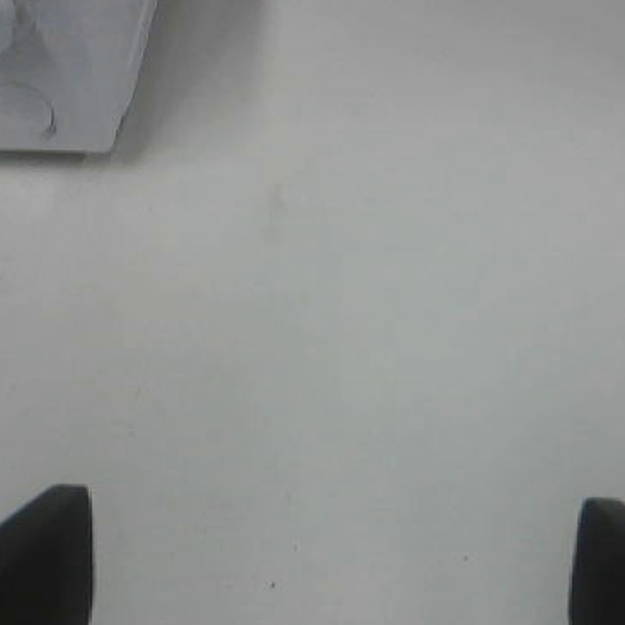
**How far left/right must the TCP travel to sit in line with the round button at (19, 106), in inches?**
Left by 6.1 in

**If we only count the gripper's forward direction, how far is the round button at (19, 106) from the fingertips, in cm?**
About 34.3 cm

